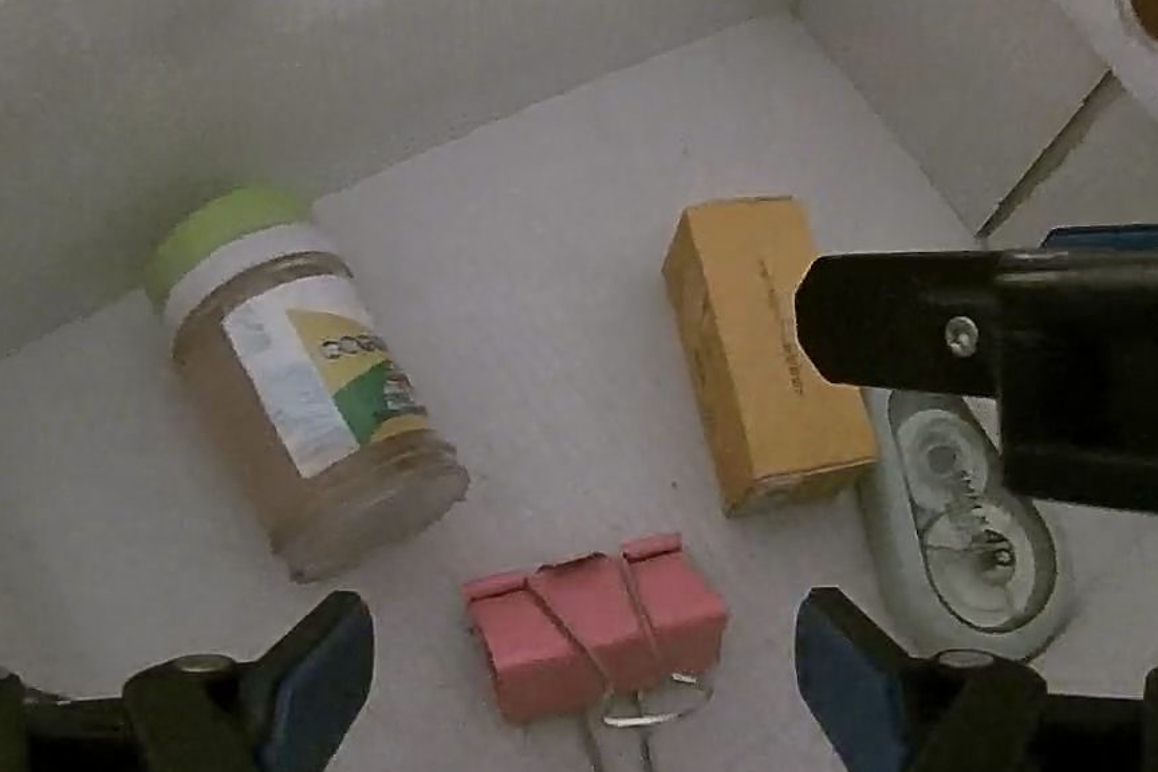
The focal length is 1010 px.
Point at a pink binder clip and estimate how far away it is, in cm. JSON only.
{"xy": [585, 630], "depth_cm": 20.7}
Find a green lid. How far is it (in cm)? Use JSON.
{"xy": [258, 207], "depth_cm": 21.4}
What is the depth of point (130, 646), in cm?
21.1
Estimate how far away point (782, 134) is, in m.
0.295
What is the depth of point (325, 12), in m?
0.207
